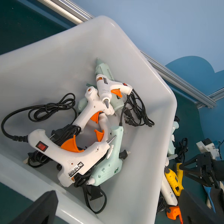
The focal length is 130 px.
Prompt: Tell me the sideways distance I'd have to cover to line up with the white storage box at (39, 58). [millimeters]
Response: Approximately 122 millimeters to the left.

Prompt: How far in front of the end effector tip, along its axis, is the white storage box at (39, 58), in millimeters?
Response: The white storage box at (39, 58): 148 millimeters.

